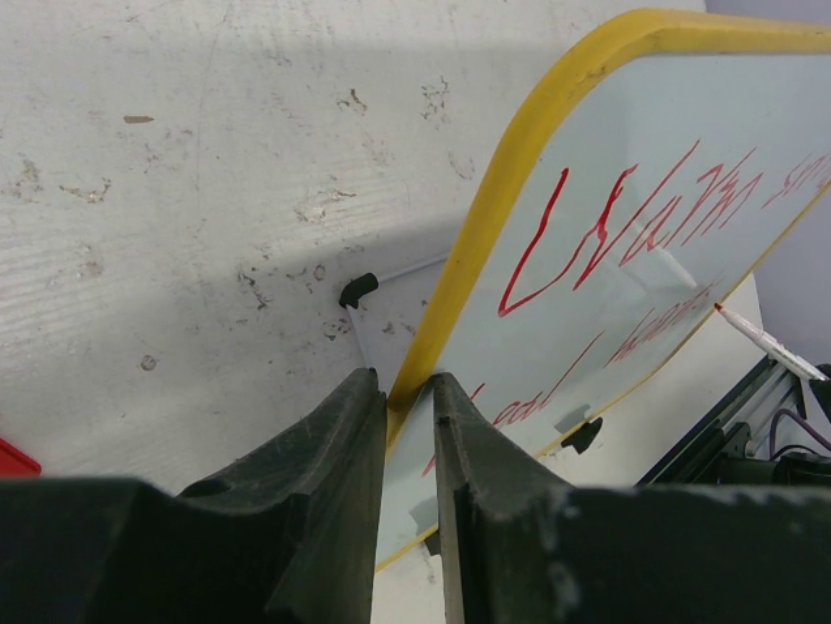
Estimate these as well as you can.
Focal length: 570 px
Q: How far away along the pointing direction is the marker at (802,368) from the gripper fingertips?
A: It's 12.3 cm.
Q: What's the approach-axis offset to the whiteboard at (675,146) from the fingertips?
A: Roughly 4.0 cm.
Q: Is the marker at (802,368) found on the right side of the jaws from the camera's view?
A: Yep
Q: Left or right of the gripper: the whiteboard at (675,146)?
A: Hmm, right.
